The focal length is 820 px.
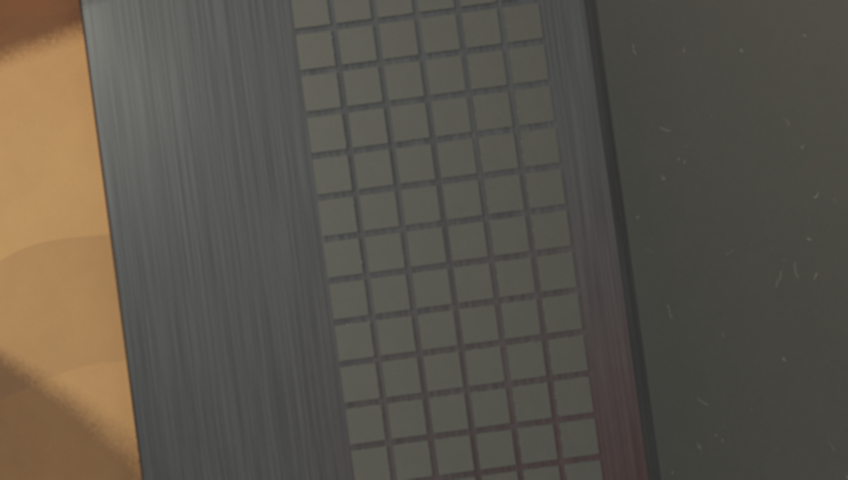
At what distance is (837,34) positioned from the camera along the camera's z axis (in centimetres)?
25.9

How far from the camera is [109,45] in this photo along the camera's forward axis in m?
0.372

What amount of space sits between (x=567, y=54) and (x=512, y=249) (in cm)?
9.2

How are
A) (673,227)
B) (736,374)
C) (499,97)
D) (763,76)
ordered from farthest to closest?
(499,97) → (673,227) → (736,374) → (763,76)

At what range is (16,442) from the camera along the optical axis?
0.382 metres

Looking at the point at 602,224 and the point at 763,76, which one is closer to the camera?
the point at 763,76

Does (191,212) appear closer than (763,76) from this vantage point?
No

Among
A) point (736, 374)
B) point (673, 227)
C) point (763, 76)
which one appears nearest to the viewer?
point (763, 76)

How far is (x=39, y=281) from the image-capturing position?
1.256 feet

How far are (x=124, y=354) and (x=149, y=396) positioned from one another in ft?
0.087

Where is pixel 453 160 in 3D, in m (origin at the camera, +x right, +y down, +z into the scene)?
(0.013, -0.036, 0.370)

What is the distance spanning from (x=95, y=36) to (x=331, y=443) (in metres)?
0.214

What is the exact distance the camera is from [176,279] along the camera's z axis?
1.216 feet

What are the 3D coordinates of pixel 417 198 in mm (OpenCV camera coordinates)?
(-3, -19, 370)

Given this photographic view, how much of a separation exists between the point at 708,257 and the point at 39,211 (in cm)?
29.9

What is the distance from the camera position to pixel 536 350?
14.55 inches

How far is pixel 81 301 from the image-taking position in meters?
0.383

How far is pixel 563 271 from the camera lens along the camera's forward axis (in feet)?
1.213

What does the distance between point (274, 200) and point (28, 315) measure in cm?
12.9

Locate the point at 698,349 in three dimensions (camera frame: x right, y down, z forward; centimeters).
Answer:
(11.1, 4.4, 33.1)

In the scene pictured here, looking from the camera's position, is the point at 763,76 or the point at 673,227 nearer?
the point at 763,76

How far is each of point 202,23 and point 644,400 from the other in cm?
26.3

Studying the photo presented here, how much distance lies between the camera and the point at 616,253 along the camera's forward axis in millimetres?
371
